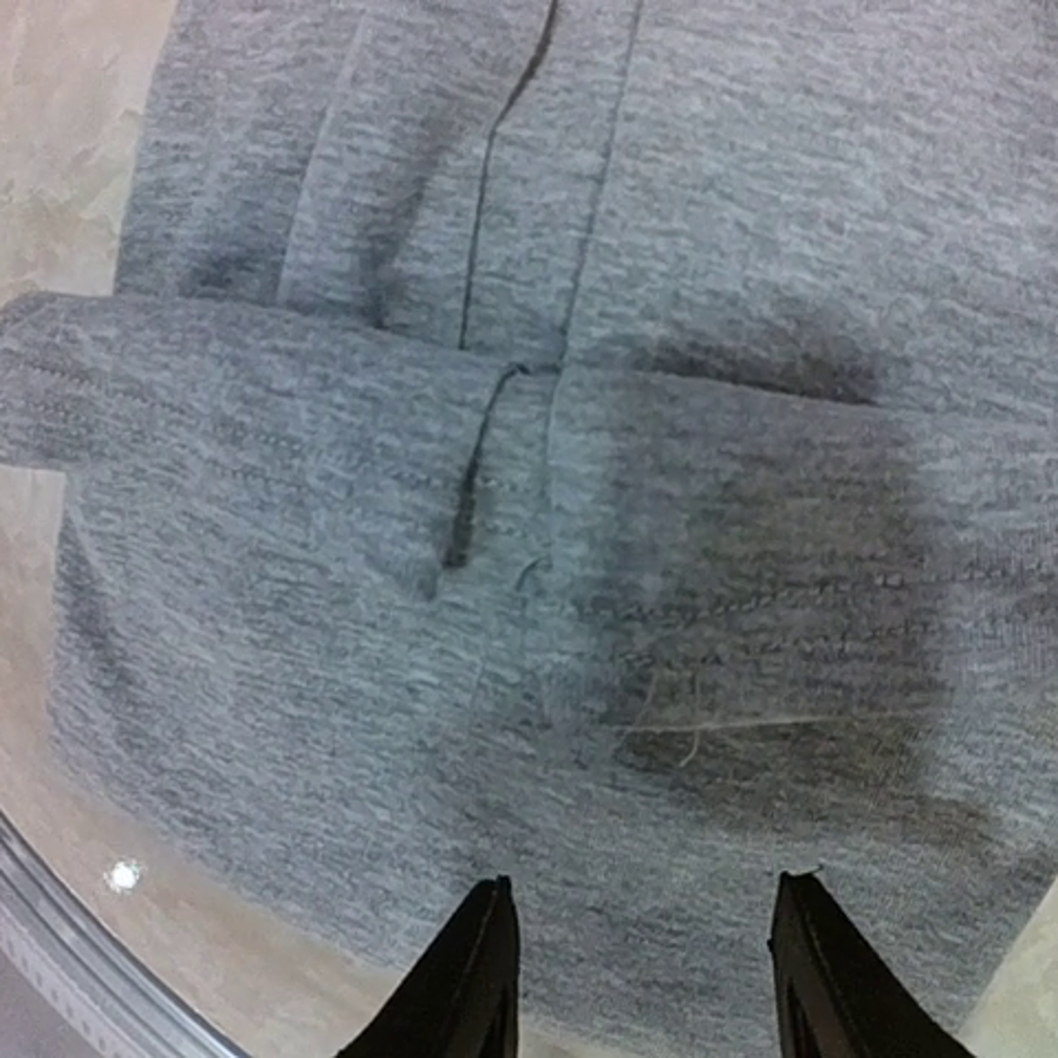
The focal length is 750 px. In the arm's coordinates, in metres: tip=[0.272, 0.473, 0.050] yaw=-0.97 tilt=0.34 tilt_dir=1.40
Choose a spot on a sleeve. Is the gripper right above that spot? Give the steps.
Sleeve: pixel (757, 541)
Where the gripper would land: (684, 811)
Offset right in the image ≈ 0.012 m
Offset up in the image ≈ 0.049 m
Image right, in the arm's axes = (cos(yaw), sin(yaw)) = (cos(-0.97), sin(-0.97)) = (0.565, -0.825)
Image up, in the arm's axes = (-sin(yaw), cos(yaw)) = (0.825, 0.565)
Move = offset right × image right + offset up × image up = 0.012 × (0.565, -0.825) + 0.049 × (0.825, 0.565) = (0.047, 0.018) m
Goal = tip + move = (0.272, 0.473) + (0.047, 0.018) = (0.319, 0.491) m
Length of the move = √(0.047² + 0.018²) = 0.050 m
Lined up (within 0.02 m)? 0.050 ≥ 0.02, so no
